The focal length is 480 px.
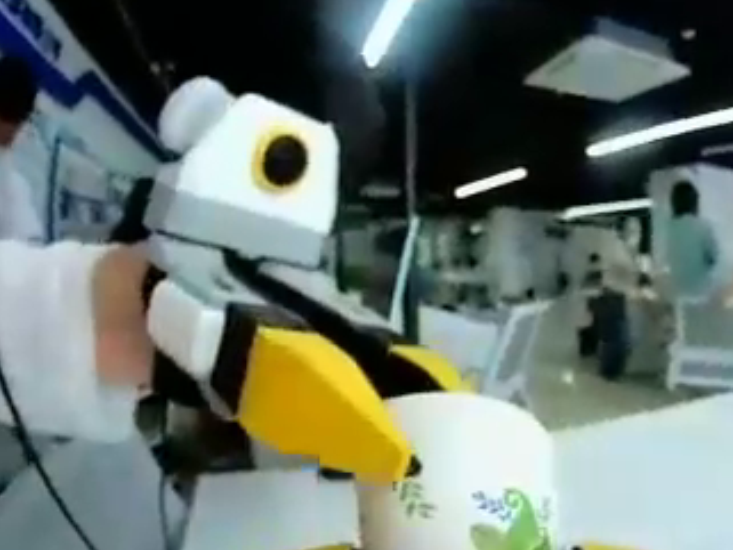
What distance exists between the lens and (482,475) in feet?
0.329

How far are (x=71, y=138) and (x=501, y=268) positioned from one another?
4.099 meters

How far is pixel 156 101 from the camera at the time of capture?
162.77 inches

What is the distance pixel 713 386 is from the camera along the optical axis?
81.11 inches

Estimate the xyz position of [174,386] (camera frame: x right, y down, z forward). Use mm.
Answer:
(-92, 49, 211)

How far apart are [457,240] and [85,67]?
3981mm

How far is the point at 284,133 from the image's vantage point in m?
0.194

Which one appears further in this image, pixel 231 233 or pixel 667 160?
pixel 667 160

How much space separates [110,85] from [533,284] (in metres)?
4.439

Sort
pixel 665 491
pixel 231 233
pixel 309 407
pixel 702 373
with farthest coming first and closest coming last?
pixel 702 373 > pixel 665 491 > pixel 231 233 > pixel 309 407

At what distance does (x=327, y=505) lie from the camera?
599 mm

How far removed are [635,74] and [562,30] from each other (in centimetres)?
64.0

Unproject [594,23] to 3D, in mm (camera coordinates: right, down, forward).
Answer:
(1400, -1718, 2626)

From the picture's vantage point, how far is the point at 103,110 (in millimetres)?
3285

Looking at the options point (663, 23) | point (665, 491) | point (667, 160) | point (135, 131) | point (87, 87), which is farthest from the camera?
point (667, 160)

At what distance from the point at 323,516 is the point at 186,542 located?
0.603 feet

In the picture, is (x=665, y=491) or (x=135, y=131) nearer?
(x=665, y=491)

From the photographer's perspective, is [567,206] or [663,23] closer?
[663,23]

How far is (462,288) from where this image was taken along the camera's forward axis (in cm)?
494.3

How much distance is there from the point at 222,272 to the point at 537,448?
0.389 feet

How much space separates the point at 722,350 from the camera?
204.0 cm

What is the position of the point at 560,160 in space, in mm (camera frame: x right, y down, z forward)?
(2083, -1308, 4926)

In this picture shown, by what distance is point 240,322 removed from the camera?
0.422 ft
